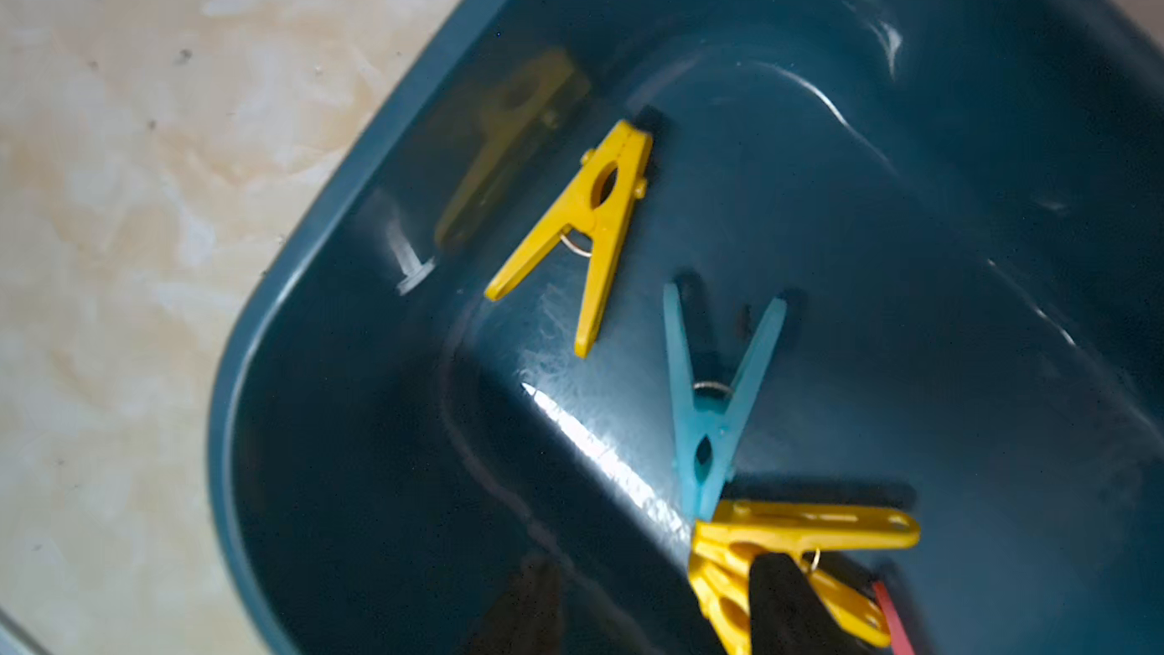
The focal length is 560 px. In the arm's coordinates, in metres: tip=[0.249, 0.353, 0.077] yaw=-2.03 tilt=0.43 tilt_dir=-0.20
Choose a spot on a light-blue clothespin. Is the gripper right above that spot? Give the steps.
Light-blue clothespin: pixel (711, 420)
Going straight down, the gripper lands at: (670, 476)
Error right in the picture ≈ 0.010 m
Error up in the picture ≈ 0.015 m
Picture right, in the arm's axes = (cos(yaw), sin(yaw)) = (cos(-2.03), sin(-2.03)) = (-0.443, -0.896)
Picture up, in the arm's axes = (-sin(yaw), cos(yaw)) = (0.896, -0.443)
Move = error right · picture right + error up · picture up = 0.010 · (-0.443, -0.896) + 0.015 · (0.896, -0.443) = (0.009, -0.016) m
New position = tip + move = (0.249, 0.353) + (0.009, -0.016) = (0.258, 0.337) m
Length of the move = √(0.009² + (-0.016)²) = 0.018 m
Lined up (within 0.02 m)? 0.018 < 0.02, so yes
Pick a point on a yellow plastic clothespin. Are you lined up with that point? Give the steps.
Yellow plastic clothespin: pixel (750, 528)
Going straight down, the gripper lands at: (670, 476)
Error right in the picture ≈ 0.021 m
Error up in the picture ≈ -0.011 m
Picture right, in the arm's axes = (cos(yaw), sin(yaw)) = (cos(-2.03), sin(-2.03)) = (-0.443, -0.896)
Picture up, in the arm's axes = (-sin(yaw), cos(yaw)) = (0.896, -0.443)
Move = error right · picture right + error up · picture up = 0.021 · (-0.443, -0.896) + (-0.011) · (0.896, -0.443) = (-0.019, -0.014) m
New position = tip + move = (0.249, 0.353) + (-0.019, -0.014) = (0.230, 0.339) m
Length of the move = √((-0.019)² + (-0.014)²) = 0.024 m
Lined up (within 0.02 m)? 0.024 ≥ 0.02, so no
